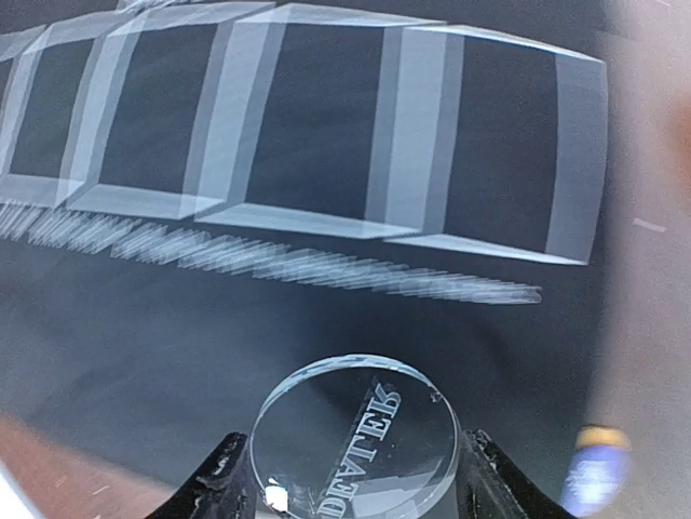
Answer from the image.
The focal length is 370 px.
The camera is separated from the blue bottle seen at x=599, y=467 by 14.8 centimeters.
